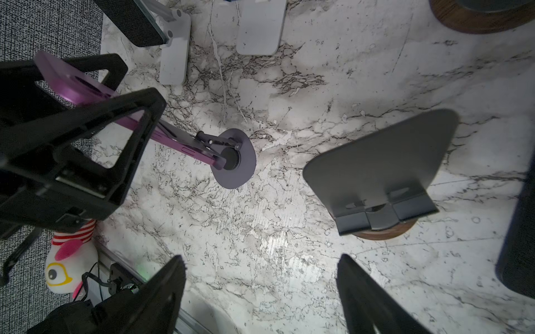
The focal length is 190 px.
Q: If the purple phone located at 185,149 were moved farther out on its current side of the gripper, which way would it go in the image, right or left?
A: Left
Q: Is the pixel column number of the empty dark stand located at 382,158 higher than that of the image's centre column?
A: Yes
